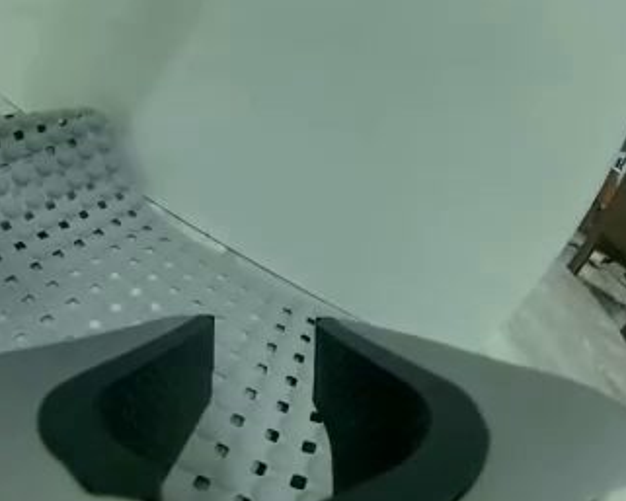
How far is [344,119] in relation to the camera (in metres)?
0.29

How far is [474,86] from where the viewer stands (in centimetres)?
24.7

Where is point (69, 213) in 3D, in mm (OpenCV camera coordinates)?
(-273, -29, 266)

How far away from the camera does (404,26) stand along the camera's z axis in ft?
0.75

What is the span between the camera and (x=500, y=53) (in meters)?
0.23

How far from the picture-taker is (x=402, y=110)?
27.2cm

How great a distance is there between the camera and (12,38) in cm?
29.8

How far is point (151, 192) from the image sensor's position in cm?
38.5

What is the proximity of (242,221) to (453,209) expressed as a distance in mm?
251

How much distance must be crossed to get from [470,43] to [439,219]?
0.18m

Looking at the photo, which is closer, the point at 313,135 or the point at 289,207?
the point at 313,135

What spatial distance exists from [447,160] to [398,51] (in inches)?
4.77

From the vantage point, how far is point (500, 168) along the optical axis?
281 millimetres

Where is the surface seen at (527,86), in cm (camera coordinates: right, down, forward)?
(21.9, -14.6, 23.5)

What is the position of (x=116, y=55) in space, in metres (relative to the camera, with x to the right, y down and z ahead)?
(-0.271, -0.261, 0.292)

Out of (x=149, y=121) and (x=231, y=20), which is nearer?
(x=231, y=20)

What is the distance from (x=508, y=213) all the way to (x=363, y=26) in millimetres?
250

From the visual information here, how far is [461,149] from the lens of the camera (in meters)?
0.28

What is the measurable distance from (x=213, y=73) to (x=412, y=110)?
227 mm

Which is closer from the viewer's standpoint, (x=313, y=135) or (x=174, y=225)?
(x=313, y=135)

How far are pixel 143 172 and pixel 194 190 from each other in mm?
91
